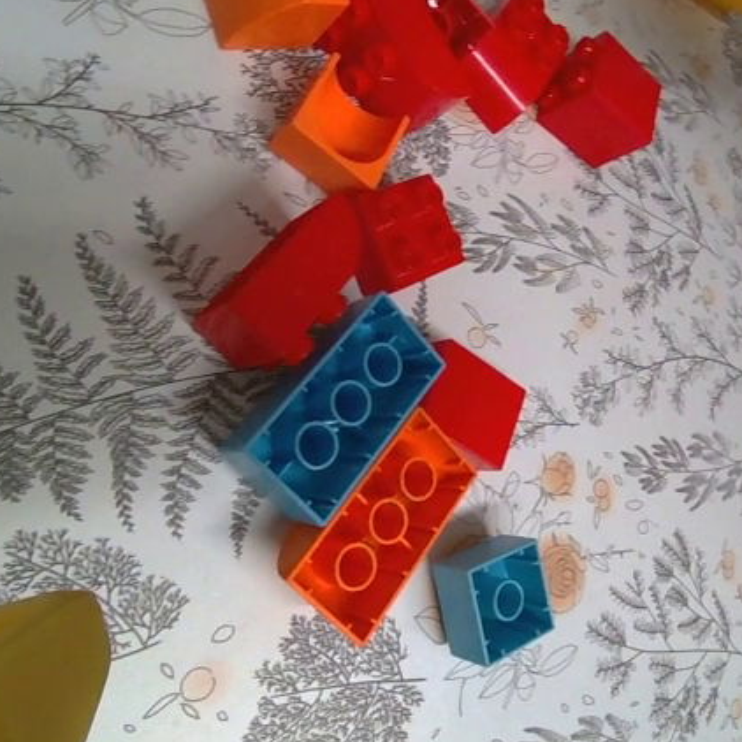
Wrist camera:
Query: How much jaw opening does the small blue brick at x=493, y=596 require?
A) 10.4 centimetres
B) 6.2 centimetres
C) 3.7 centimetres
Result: C) 3.7 centimetres
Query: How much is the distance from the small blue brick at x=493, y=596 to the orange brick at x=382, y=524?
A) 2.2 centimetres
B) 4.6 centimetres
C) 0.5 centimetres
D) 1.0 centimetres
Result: B) 4.6 centimetres
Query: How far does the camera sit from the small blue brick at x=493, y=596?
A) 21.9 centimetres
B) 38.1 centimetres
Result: A) 21.9 centimetres
